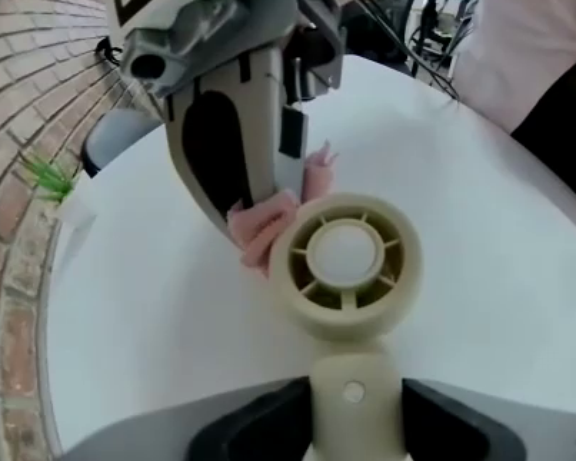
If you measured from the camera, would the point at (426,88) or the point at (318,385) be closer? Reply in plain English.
Between the point at (426,88) and the point at (318,385), the one more in the foreground is the point at (318,385).
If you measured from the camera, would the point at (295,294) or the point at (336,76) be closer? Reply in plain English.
Between the point at (295,294) and the point at (336,76), the one more in the foreground is the point at (295,294).
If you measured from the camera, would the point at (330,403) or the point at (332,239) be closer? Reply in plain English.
Between the point at (330,403) and the point at (332,239), the one more in the foreground is the point at (330,403).
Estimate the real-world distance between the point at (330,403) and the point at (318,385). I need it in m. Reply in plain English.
The distance from the point at (330,403) to the point at (318,385) is 0.009 m.
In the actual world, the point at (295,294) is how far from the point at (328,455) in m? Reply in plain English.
The point at (295,294) and the point at (328,455) sit about 0.070 m from each other.
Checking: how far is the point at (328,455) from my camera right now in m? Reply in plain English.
Relative to the camera, the point at (328,455) sits at a depth of 0.056 m.
